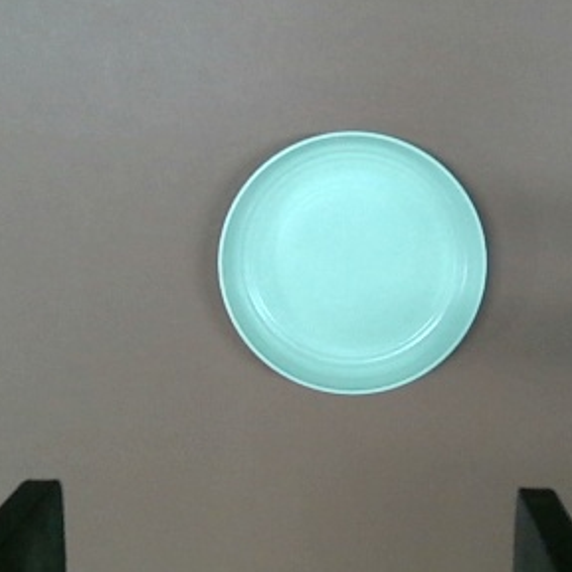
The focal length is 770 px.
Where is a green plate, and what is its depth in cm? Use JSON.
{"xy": [355, 260], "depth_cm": 59.3}
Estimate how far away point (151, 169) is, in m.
0.587
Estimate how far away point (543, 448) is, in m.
0.621
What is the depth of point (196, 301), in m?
0.604
